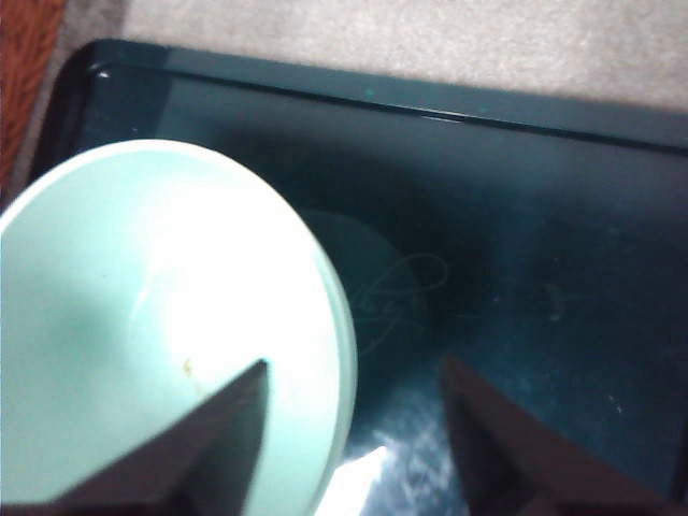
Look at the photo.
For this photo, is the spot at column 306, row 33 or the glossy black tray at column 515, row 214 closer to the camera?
Should be the glossy black tray at column 515, row 214.

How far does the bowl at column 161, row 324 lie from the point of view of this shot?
Depth: 6.8 inches.

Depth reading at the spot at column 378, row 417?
It's about 6.3 inches away.

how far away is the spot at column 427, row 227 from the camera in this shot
The spot at column 427, row 227 sits about 6.3 inches away.

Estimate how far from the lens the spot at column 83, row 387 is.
The camera is 6.4 inches from the spot at column 83, row 387.

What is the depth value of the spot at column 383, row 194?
That's 6.6 inches.

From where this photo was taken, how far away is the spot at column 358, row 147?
The camera is 6.7 inches from the spot at column 358, row 147.

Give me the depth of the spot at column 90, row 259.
About 6.2 inches from the camera.

